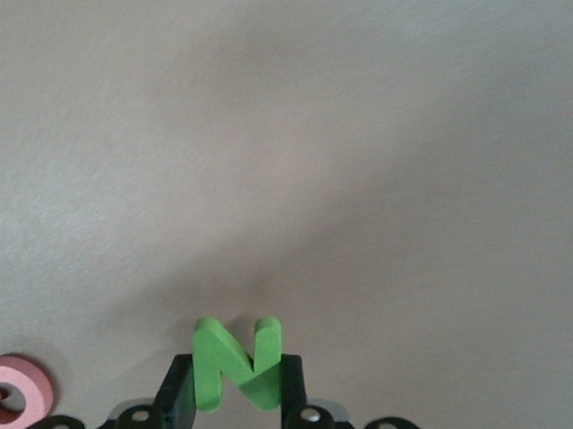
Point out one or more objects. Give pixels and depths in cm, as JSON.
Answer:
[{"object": "pink letter", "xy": [2, 396], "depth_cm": 17.3}]

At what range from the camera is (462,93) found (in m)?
0.166

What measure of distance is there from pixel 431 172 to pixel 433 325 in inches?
2.42

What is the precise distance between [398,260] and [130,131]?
11.2cm

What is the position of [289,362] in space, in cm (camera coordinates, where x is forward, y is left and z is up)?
(15.2, -0.1, -5.1)

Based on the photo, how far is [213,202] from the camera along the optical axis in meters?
0.166

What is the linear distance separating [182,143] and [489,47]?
0.115m

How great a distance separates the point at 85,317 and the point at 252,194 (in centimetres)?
8.2

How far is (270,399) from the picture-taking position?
155 mm

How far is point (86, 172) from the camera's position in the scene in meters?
0.160

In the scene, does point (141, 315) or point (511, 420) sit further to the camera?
point (511, 420)

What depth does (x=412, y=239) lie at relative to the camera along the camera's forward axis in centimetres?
17.5

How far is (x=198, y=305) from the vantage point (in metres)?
0.173

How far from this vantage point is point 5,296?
16.6cm

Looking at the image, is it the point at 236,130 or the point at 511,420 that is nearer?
the point at 236,130

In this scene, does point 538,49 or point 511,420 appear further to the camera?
point 511,420

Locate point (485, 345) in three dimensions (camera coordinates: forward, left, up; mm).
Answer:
(185, -81, -54)

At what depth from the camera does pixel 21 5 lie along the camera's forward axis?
14.9 cm
